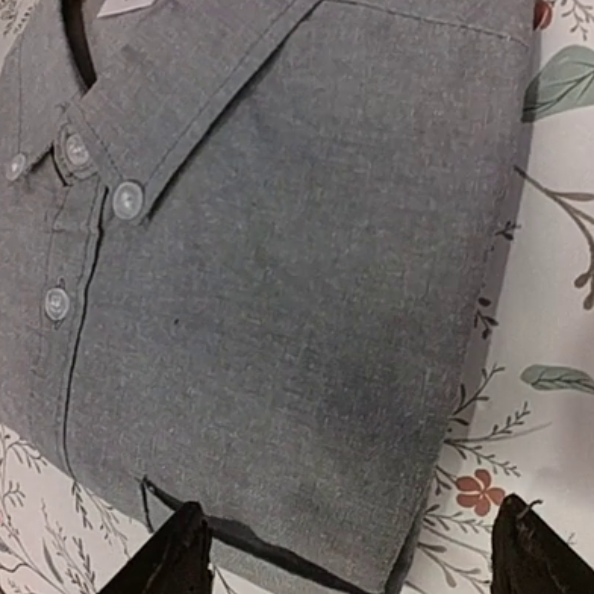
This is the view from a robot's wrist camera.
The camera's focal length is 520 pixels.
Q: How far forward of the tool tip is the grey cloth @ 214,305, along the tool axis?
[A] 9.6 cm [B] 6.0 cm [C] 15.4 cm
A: [B]
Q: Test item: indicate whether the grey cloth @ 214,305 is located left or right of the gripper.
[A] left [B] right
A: [A]
